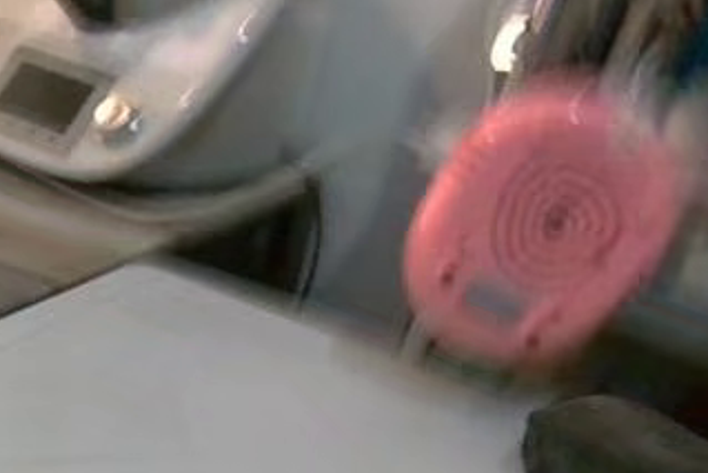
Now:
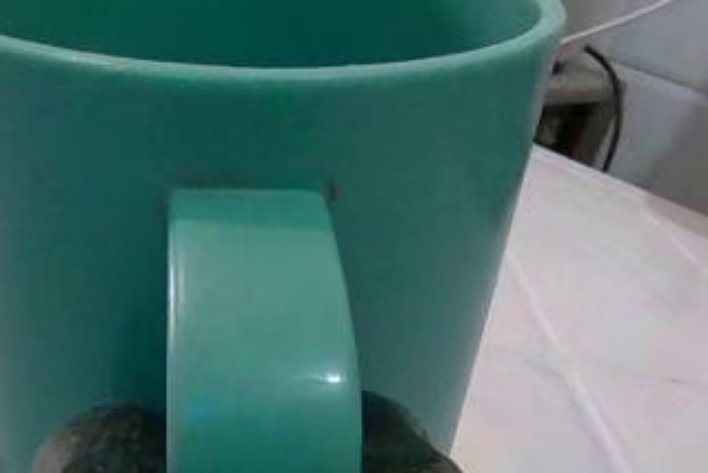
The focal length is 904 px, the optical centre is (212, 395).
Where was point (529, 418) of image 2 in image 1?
out of view
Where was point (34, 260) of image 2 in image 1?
out of view
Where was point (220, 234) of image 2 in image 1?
out of view
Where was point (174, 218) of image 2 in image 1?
out of view
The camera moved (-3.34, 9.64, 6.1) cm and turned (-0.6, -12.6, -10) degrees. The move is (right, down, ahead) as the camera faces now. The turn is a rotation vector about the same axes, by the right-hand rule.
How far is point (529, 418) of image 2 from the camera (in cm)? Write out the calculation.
Match in image 1: out of view, so can't triangulate
Depth: about 24.8 cm
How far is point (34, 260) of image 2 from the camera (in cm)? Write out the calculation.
Match in image 1: out of view, so can't triangulate
Depth: about 9.9 cm
